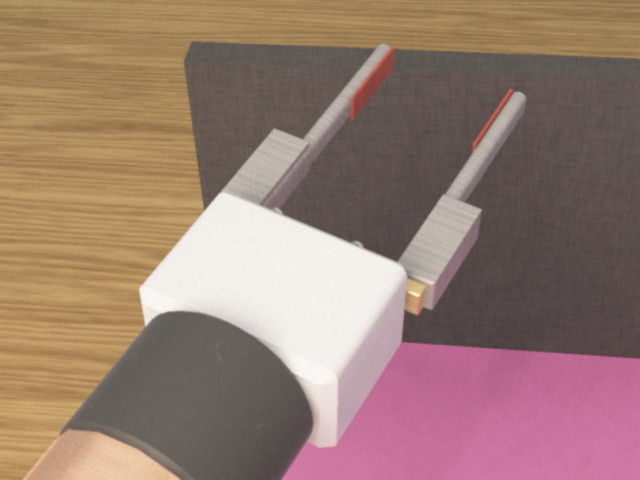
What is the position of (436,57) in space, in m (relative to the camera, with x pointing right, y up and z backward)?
(0.062, 0.097, -0.655)

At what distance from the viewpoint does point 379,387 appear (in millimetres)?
753

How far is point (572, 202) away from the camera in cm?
68.9

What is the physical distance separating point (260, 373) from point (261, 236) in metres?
0.064

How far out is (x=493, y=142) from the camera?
19.85 inches

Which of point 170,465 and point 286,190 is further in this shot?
point 286,190

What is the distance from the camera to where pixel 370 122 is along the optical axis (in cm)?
67.2

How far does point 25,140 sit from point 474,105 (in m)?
1.489

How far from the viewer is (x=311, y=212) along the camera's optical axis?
2.364ft

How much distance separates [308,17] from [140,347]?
6.325 feet

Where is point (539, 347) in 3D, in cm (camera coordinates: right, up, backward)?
(13.6, -6.7, -76.7)

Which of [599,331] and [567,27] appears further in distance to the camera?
[567,27]

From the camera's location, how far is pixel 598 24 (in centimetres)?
222.1

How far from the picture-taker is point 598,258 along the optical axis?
0.713 meters

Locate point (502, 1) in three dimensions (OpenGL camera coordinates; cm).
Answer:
(33.9, 44.3, -229.6)

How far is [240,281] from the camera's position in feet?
1.416

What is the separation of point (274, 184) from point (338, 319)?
3.29 inches

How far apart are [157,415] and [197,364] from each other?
0.022 m

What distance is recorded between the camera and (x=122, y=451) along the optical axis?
0.374 metres

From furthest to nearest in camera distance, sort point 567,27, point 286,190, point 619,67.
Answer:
1. point 567,27
2. point 619,67
3. point 286,190

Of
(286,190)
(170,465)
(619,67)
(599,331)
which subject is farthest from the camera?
(599,331)

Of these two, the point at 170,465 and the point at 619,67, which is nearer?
the point at 170,465

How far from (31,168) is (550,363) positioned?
136.4 cm
